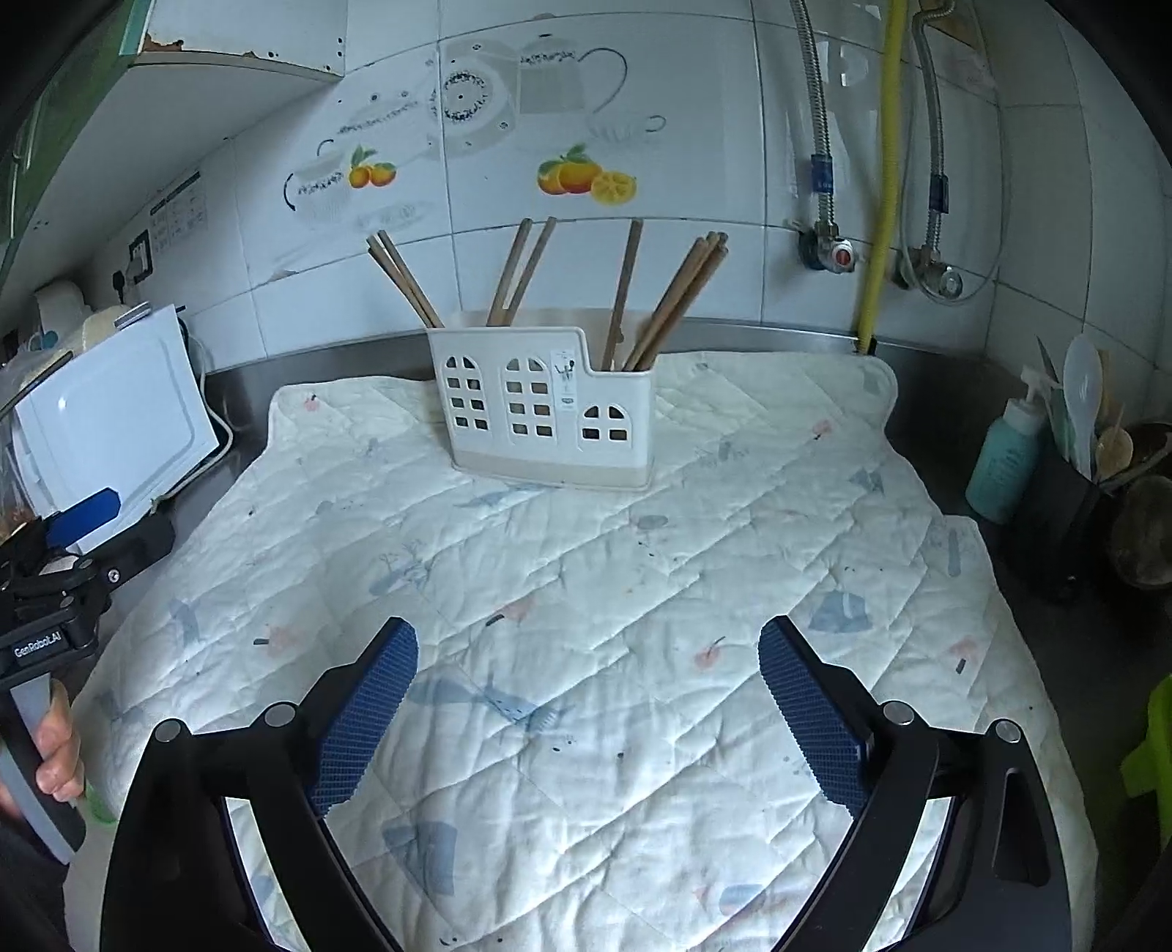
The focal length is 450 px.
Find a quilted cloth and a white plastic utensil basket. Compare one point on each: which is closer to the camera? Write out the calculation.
Quilted cloth: pixel (587, 771), depth ≈ 19.1 cm
White plastic utensil basket: pixel (531, 411), depth ≈ 36.2 cm
Comparison: 19.1 < 36.2
Closer to the camera: quilted cloth
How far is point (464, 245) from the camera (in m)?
0.421
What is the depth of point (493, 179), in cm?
37.4
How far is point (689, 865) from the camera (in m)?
0.146
